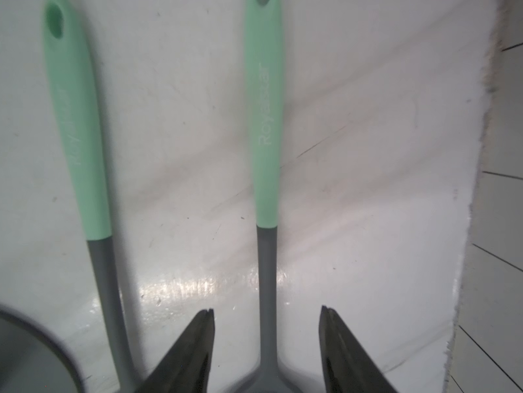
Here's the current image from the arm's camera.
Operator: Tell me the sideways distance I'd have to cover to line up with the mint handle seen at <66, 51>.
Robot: Left by 0.094 m
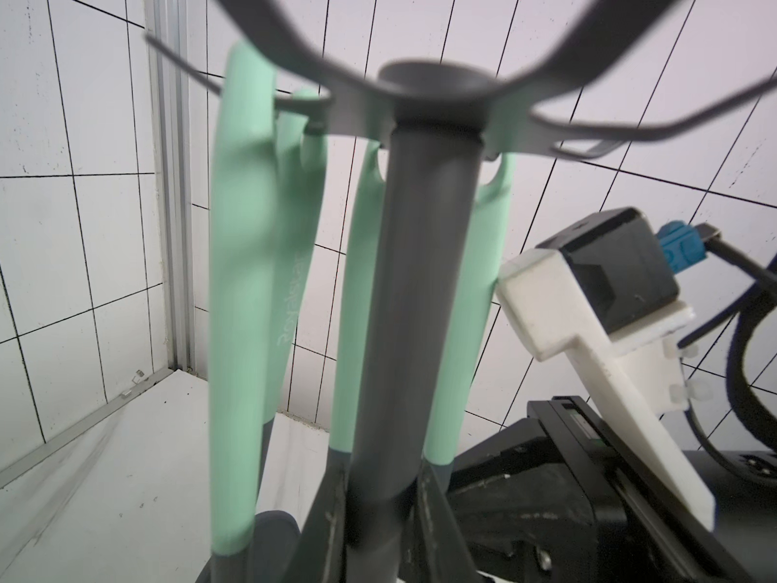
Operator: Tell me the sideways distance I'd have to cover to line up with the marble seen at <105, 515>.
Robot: Left by 0.287 m
